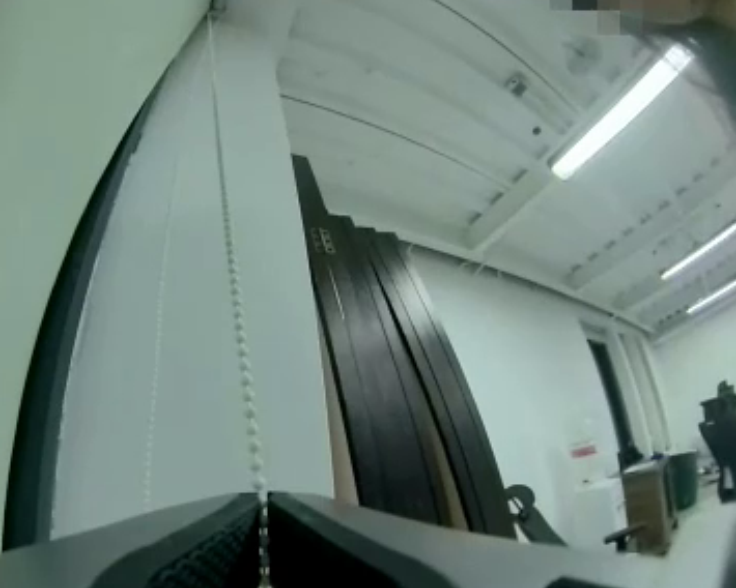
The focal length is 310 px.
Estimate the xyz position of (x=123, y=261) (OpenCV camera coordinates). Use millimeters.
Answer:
(-242, -41, 253)

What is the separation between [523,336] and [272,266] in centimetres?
292.3

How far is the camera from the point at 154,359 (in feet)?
0.74

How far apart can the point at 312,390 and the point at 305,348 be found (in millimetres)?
46

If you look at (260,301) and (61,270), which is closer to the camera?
(61,270)

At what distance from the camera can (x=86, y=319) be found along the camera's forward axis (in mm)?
202

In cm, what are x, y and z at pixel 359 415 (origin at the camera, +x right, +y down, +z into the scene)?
(-0.5, 15.8, 39.9)

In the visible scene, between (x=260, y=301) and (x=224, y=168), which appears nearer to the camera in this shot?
(x=260, y=301)

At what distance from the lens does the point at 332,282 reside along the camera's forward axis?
0.49 meters

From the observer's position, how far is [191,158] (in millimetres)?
390

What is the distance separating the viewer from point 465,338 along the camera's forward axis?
2.31 metres

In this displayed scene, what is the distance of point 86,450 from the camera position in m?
0.15

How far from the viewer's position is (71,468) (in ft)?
0.46

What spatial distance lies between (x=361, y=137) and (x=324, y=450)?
182.5cm

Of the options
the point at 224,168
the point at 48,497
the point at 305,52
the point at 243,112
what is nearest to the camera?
the point at 48,497

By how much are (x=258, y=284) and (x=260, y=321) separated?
4.8 centimetres

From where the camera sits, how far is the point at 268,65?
0.74 meters

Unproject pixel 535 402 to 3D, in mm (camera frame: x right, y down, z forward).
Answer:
(1374, 808, 2435)

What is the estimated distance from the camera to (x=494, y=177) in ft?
7.45

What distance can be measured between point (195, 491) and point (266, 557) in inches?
6.38

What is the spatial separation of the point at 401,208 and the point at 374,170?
0.41 meters

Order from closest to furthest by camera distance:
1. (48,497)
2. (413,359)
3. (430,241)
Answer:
(48,497)
(413,359)
(430,241)

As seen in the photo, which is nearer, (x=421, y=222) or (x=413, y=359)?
(x=413, y=359)
